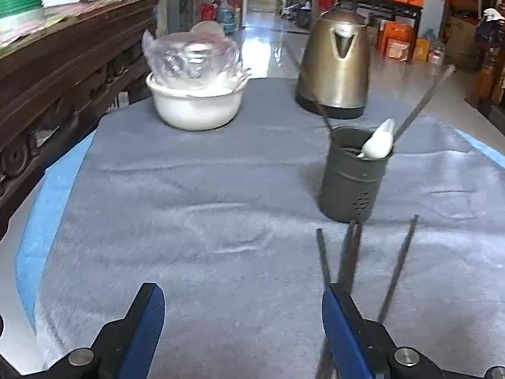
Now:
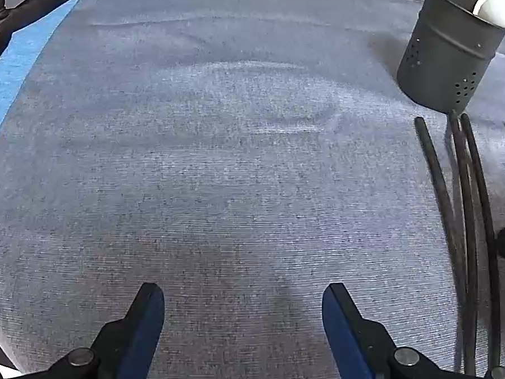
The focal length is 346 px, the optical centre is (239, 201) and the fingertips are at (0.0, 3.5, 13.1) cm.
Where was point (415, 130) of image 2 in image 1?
[318, 242]
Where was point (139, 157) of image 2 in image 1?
[146, 269]
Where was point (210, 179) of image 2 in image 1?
[188, 281]
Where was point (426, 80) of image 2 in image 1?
[334, 202]
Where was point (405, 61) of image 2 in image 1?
[321, 189]
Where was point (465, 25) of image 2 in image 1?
[355, 163]
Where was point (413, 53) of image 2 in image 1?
[324, 185]
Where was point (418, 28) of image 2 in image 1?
[326, 168]
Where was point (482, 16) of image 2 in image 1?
[365, 156]
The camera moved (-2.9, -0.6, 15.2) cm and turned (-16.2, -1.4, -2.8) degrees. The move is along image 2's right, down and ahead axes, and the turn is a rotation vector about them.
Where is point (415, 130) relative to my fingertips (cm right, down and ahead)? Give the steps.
Match in image 1: (318, 242)
Lens distortion: too large to triangulate
Estimated depth ≈ 24.5 cm
Right of the camera ≈ 13.9 cm
Down from the camera ≈ -5.7 cm
From the fingertips = (right, down, depth) - fingertips = (13.9, -5.7, 24.5) - (0.0, 3.5, 13.1) = (13.9, -9.2, 11.4) cm
Would closing now pinch that exact spot? no
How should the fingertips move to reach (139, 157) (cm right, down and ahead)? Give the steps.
Match in image 1: (146, 269)
Lens distortion: too large to triangulate
Estimated depth ≈ 20.8 cm
Right of the camera ≈ -6.2 cm
Down from the camera ≈ -2.7 cm
From the fingertips = (right, down, depth) - fingertips = (-6.2, -2.7, 20.8) - (0.0, 3.5, 13.1) = (-6.2, -6.2, 7.7) cm
Would closing now pinch that exact spot? no
